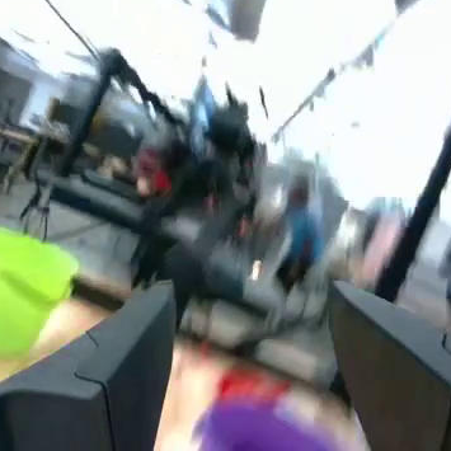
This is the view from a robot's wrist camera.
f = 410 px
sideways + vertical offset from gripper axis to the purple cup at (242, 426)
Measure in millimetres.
right 13, then down 236
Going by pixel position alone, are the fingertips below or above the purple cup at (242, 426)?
above
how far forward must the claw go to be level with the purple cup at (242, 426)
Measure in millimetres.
185
